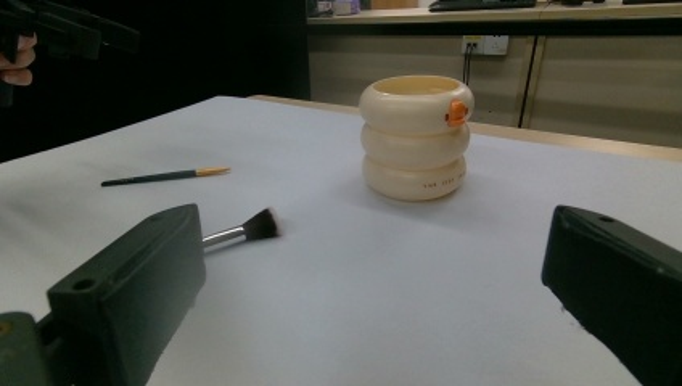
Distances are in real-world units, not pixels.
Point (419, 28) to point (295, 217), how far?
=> 106.8 cm
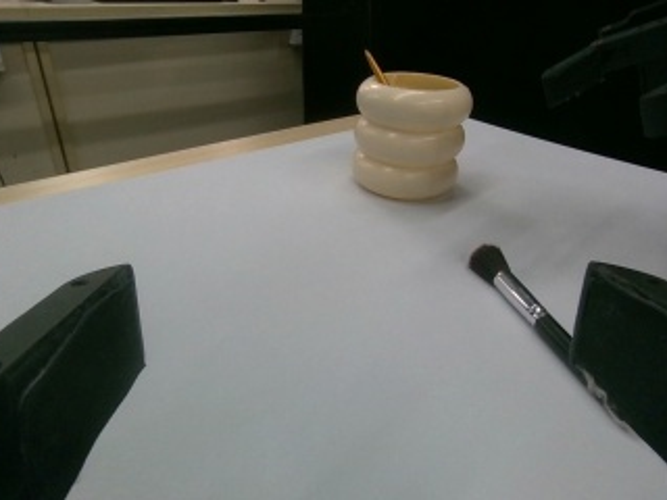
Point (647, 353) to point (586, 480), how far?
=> 15.8 cm
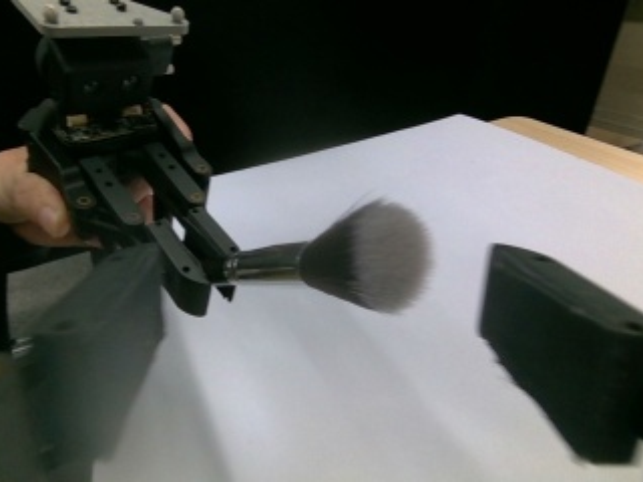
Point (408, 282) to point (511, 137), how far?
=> 51.7 cm
